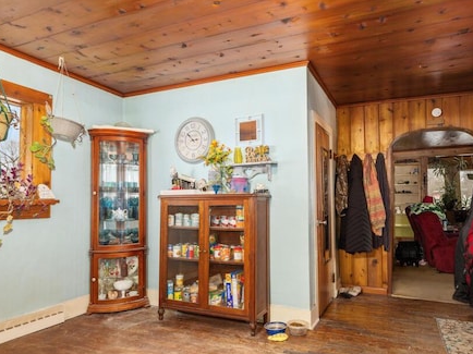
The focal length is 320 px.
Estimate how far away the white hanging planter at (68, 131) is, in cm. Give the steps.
Edge pixels: (47, 119), (84, 133)
True size ~ 31.1 cm
Size in pixels = sqrt((84 - 47)**2 + (133 - 119)**2) = 40 px
Depth = focal length * true size / size in pixels = 320 * 31.1 / 40 = 248.8 cm
